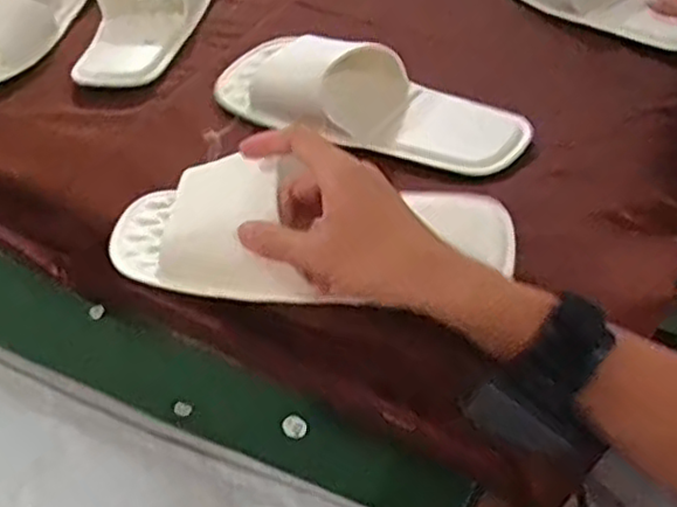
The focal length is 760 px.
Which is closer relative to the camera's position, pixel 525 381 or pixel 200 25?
pixel 525 381

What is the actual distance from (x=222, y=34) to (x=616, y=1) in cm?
38.4

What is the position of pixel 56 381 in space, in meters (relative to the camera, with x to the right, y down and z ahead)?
(-0.218, 0.099, 0.575)

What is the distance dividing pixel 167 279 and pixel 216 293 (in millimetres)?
34

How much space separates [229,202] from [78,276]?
204 millimetres

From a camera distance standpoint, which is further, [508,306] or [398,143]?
[398,143]

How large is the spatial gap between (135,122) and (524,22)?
0.396 metres

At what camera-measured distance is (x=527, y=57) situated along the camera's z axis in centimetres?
76.4

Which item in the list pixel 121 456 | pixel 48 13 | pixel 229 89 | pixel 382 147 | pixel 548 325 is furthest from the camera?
pixel 48 13

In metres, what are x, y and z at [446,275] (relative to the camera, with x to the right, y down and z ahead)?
(0.059, 0.012, 0.417)

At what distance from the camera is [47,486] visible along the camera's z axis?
52.4 centimetres

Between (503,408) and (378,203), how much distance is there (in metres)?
0.133

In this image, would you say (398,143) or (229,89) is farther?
(229,89)

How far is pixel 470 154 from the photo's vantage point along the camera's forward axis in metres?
0.581

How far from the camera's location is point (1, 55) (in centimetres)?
70.8

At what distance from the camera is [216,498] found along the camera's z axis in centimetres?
51.4

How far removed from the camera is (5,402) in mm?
569

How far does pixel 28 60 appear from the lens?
0.726m

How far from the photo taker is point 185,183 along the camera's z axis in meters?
0.516

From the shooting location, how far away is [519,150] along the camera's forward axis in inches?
22.75

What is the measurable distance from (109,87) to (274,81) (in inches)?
6.80

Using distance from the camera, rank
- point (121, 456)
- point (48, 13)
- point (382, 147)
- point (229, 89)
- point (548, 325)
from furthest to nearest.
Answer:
1. point (48, 13)
2. point (229, 89)
3. point (382, 147)
4. point (121, 456)
5. point (548, 325)

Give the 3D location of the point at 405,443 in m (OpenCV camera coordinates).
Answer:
(0.047, 0.135, 0.534)
